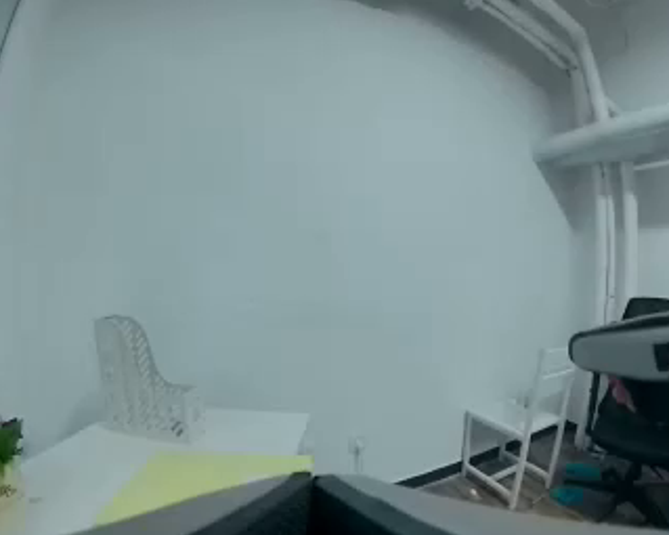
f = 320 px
(1) From the viewpoint of this shot, is the spot at pixel (114, 131) under 2000 mm away? Return a boolean.
Solution: true
(2) Which is farther away in this picture, the spot at pixel (135, 317) or the spot at pixel (187, 139)? Answer in a sentence.
Solution: The spot at pixel (187, 139) is further away.
(3) Is the spot at pixel (401, 307) nearer to the camera than the spot at pixel (137, 265), or the other way round? Answer in a sentence.
Solution: The nearer one is the spot at pixel (137, 265).
(4) What is the Euclidean distance between the spot at pixel (135, 317) and the spot at pixel (137, 265)? Tell me briefly.
Solution: Just about 196 mm.
(5) Compare the depth of the spot at pixel (405, 412) and the spot at pixel (175, 129). Which is farther? Answer in a sentence.
Solution: The farther one is the spot at pixel (405, 412).
